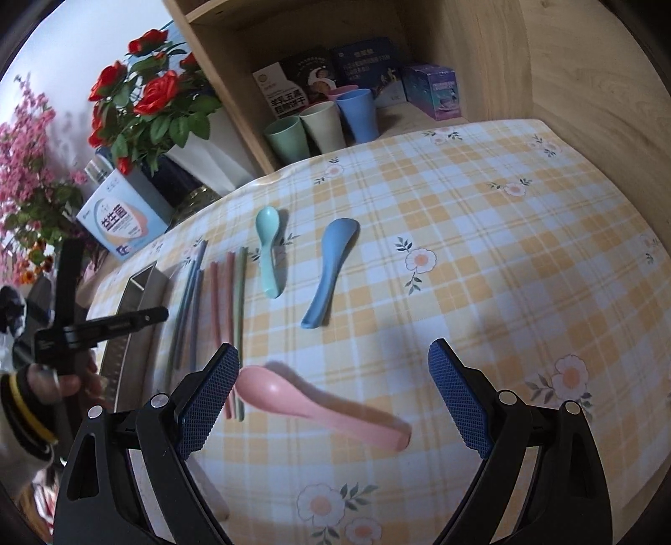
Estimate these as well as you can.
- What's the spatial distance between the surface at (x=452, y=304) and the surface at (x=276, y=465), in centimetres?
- ~19.9 centimetres
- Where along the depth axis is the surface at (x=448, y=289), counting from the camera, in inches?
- ~8.3 inches
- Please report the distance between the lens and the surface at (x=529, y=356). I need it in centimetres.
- ~14.9 centimetres
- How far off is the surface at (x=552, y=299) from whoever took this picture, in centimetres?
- ~16.4 centimetres
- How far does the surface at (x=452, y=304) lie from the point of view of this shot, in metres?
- ~0.201 metres
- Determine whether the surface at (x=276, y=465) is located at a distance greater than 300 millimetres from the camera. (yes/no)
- no
